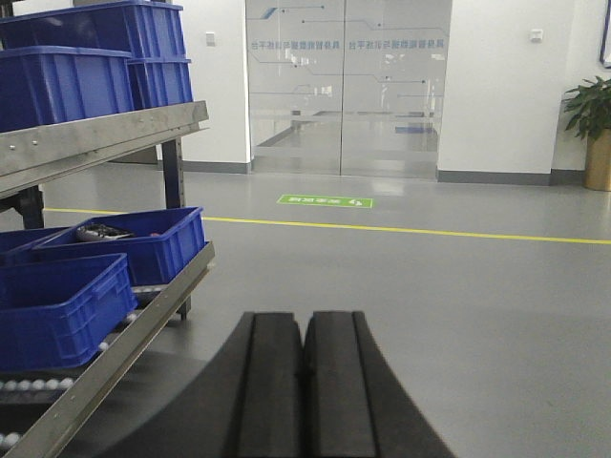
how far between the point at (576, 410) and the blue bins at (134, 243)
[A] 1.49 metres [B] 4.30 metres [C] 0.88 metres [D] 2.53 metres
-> A
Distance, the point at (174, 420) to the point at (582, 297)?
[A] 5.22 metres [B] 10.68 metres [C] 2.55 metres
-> C
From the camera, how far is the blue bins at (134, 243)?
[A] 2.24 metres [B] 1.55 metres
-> B
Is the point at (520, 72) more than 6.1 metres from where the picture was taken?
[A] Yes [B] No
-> B
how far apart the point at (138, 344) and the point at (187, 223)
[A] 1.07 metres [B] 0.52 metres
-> B
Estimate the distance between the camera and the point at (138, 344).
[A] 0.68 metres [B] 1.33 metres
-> B
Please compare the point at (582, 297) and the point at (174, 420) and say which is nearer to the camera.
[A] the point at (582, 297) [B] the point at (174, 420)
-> B
